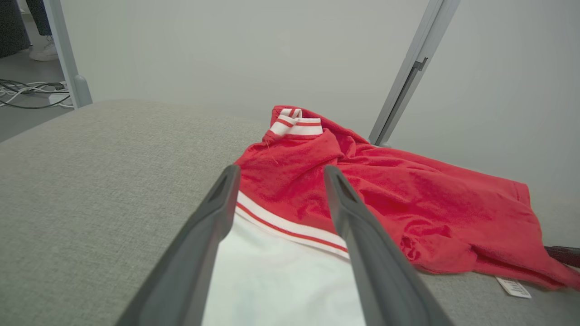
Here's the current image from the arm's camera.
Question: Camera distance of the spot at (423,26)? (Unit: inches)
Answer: 20.6 in

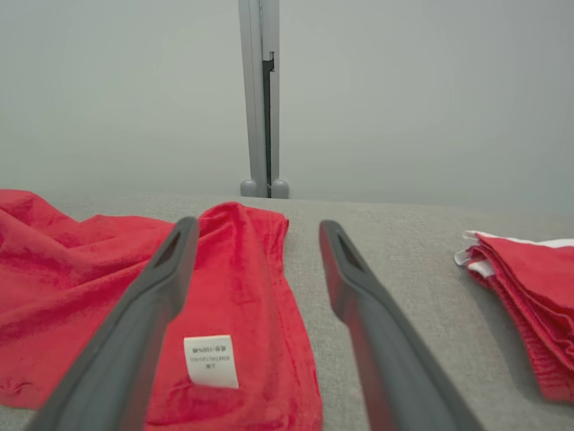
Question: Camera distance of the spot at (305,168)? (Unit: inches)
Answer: 26.0 in

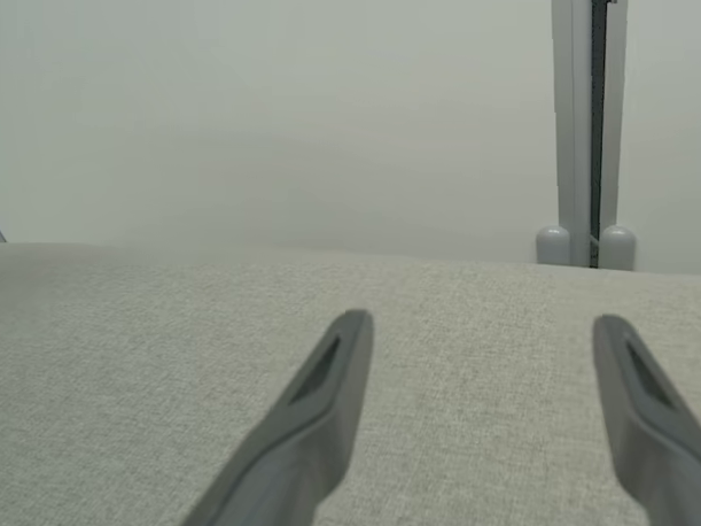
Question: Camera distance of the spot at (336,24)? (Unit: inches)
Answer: 23.6 in

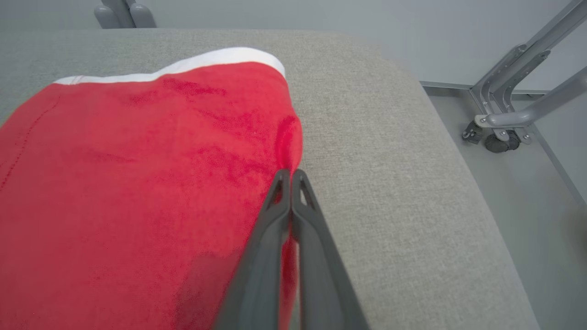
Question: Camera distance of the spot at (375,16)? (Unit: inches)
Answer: 20.5 in

